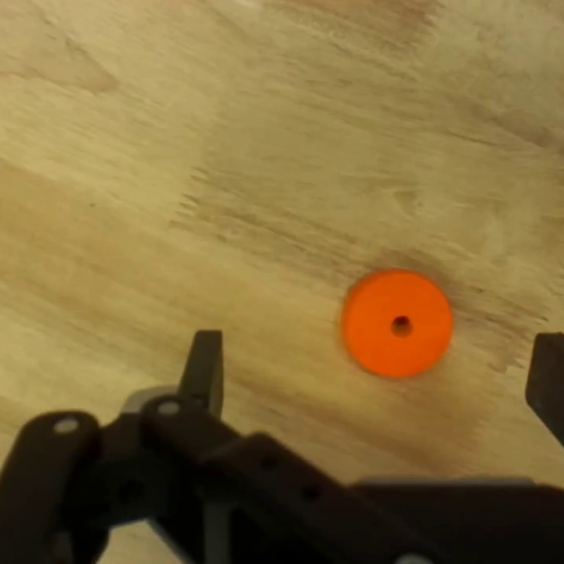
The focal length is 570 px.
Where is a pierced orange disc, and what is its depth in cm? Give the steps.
Position in the image: (387, 316)
Endpoints: (340, 318), (452, 328)
Apparent size = √((452 − 340)² + (328 − 318)²) = 112 px
Real size ≈ 3.8 cm
Distance = focal length × real size / apparent size = 570 × 3.8 / 112 = 19.3 cm
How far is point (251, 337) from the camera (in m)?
0.201
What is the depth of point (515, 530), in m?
0.085
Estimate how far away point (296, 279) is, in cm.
19.9
